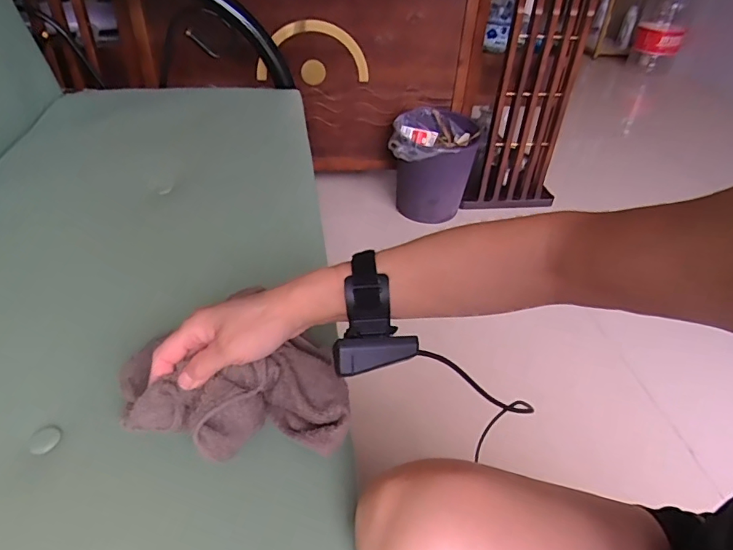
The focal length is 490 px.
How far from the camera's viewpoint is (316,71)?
1356 millimetres

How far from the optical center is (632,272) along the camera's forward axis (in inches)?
11.97

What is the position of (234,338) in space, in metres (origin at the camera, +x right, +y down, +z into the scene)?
(-0.101, 0.048, 0.379)

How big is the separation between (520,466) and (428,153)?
79.3 centimetres

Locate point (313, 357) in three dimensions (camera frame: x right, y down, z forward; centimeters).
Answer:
(-4.8, 7.5, 45.0)

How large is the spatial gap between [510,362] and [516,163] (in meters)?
0.843

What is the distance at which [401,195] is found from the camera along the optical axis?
1.453 meters

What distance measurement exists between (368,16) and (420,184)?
18.19 inches

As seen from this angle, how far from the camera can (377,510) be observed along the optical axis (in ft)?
1.077

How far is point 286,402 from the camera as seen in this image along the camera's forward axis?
16.54 inches

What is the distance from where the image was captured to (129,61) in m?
1.264

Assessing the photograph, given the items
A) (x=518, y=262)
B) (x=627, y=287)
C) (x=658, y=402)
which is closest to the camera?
(x=627, y=287)

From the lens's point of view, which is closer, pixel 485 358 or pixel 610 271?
pixel 610 271

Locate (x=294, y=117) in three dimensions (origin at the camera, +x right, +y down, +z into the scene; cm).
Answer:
(-15.6, -34.1, 106.4)

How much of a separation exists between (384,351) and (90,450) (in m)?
0.265

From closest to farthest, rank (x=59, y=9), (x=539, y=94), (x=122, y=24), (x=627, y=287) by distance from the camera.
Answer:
1. (x=627, y=287)
2. (x=59, y=9)
3. (x=122, y=24)
4. (x=539, y=94)

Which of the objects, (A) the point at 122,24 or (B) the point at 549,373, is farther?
(A) the point at 122,24

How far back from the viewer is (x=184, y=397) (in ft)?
1.324

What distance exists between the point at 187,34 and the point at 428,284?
3.391ft

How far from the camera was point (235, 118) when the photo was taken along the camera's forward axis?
1024mm

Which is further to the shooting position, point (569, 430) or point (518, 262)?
point (569, 430)

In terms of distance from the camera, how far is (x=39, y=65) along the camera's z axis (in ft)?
3.323

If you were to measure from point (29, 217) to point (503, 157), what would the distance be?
1.303m
